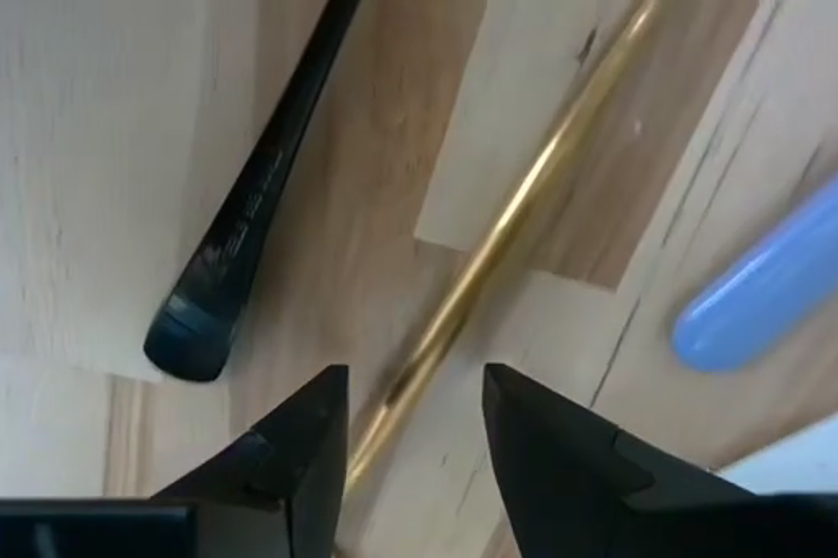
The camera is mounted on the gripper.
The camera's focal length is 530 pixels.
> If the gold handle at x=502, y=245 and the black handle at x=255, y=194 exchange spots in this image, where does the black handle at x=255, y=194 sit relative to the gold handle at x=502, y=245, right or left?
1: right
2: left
1
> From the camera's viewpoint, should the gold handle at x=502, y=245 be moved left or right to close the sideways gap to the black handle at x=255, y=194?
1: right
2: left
2
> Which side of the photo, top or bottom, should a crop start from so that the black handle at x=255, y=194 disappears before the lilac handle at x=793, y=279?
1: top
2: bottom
1
